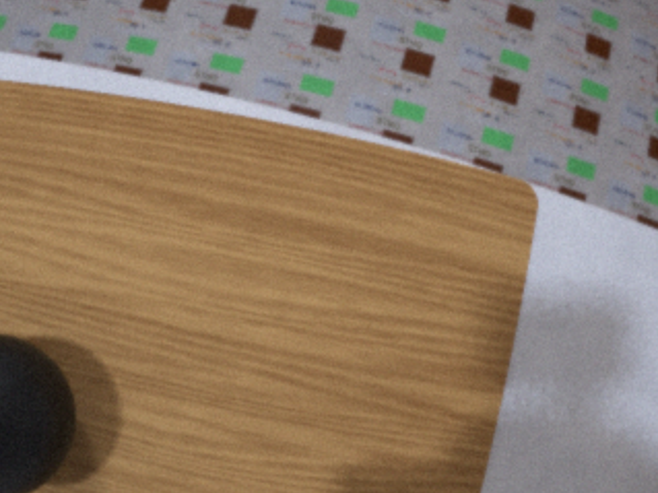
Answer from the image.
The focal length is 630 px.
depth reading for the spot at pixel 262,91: 1175 millimetres
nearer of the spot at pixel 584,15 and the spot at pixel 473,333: the spot at pixel 473,333
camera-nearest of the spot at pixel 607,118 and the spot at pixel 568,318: the spot at pixel 568,318
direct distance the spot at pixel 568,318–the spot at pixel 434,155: 100 millimetres
